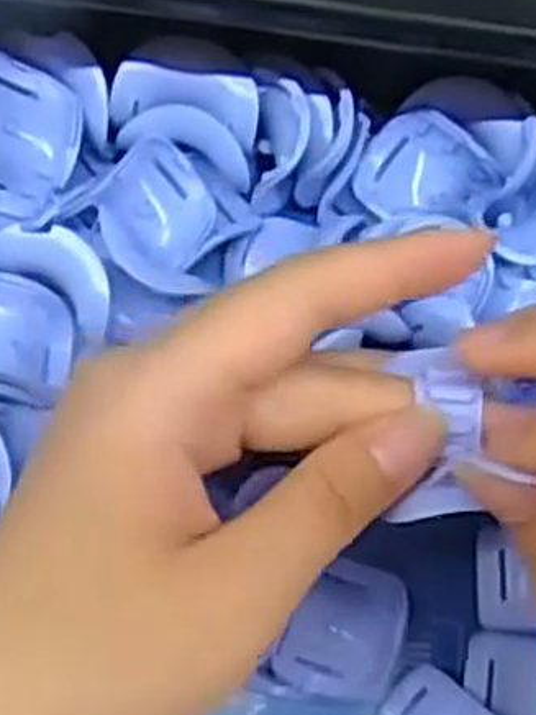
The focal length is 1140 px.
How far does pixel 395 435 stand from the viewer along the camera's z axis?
230 millimetres

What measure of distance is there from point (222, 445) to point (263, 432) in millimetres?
11

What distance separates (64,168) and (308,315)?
11.3 centimetres

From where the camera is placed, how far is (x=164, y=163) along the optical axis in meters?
0.31

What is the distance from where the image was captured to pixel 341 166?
31.9 centimetres

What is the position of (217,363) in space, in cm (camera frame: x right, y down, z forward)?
(-0.9, 0.1, 21.0)

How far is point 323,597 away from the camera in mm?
297

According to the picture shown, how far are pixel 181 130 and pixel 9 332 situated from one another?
0.225 ft

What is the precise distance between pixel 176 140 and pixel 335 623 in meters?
0.13

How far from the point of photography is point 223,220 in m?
0.32

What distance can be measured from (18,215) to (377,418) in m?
0.13

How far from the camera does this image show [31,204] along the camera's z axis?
310 millimetres

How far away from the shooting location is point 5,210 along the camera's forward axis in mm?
311

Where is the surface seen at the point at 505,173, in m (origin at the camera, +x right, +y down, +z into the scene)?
(0.063, -0.048, 0.316)

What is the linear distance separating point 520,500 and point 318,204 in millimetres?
133

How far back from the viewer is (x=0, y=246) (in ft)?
0.96

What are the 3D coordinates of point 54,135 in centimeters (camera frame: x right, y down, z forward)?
(-5.6, -5.7, 30.8)

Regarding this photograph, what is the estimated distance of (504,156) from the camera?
31.6cm
